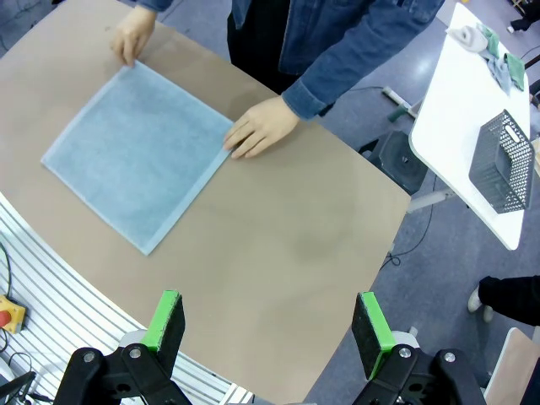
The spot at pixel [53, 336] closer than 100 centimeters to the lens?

yes

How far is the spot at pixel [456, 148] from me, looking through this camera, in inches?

about 33.5 inches

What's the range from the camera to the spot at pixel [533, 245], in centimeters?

about 211.7 centimeters

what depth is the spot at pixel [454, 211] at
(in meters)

about 1.924 meters

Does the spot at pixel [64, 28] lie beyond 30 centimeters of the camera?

yes

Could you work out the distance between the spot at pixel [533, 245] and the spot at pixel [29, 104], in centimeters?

about 354.1 centimeters

